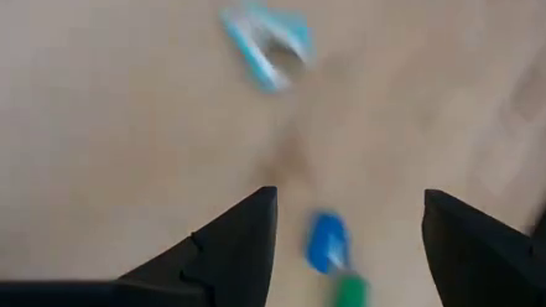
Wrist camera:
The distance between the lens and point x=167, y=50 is 257 mm.
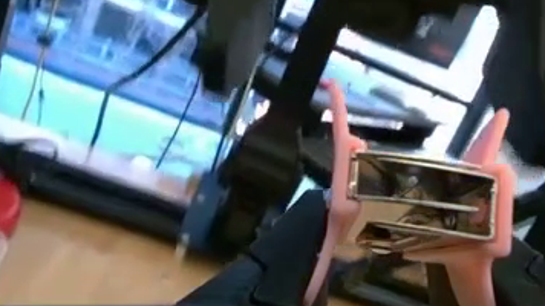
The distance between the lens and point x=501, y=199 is 60 mm.
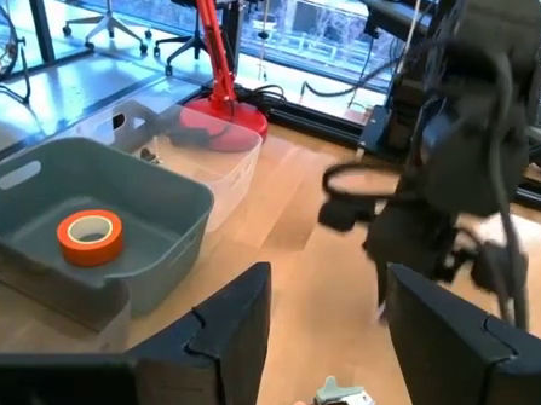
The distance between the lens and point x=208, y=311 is 75 mm.
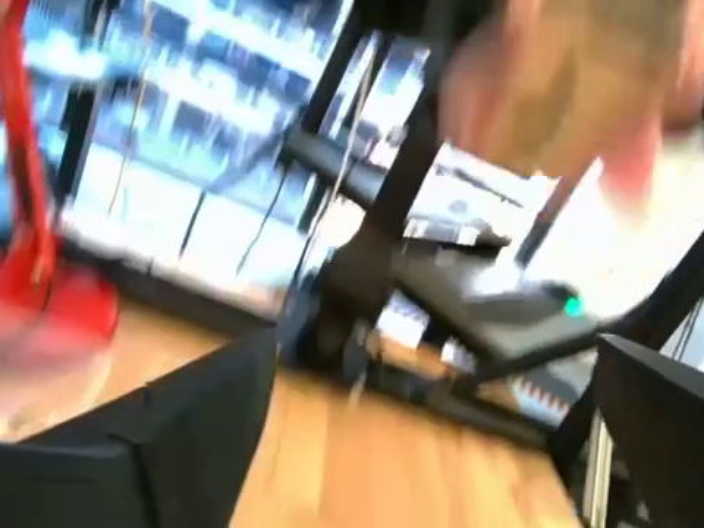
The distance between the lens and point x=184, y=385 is 77 mm.
